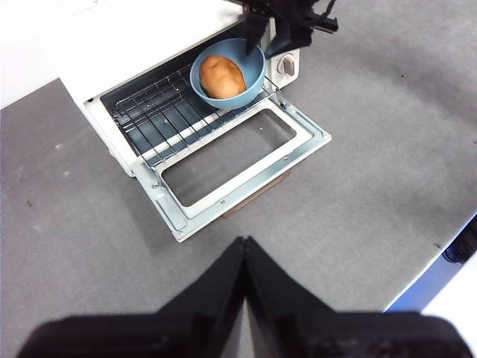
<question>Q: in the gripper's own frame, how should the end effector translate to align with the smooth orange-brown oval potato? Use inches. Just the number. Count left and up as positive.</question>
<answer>1.4, 1.2</answer>
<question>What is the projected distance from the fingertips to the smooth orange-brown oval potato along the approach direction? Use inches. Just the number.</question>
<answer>17.5</answer>
